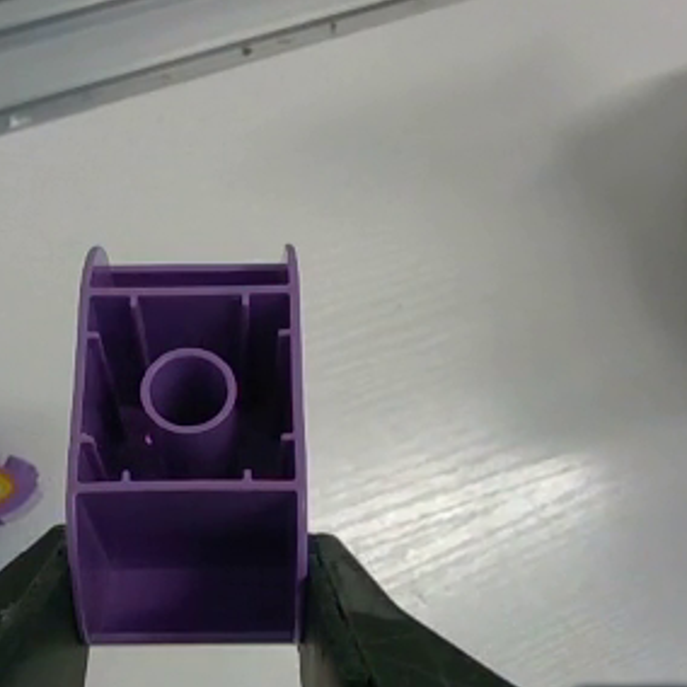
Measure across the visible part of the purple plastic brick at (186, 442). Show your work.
Physical span ≈ 5.5 cm
Opposite edges: (184, 266), (189, 638)
Span in the image = √((189 - 184)² + (638 - 266)²) = 372 px
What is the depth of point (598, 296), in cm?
34.5
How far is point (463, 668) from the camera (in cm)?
9.0
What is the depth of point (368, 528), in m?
0.321
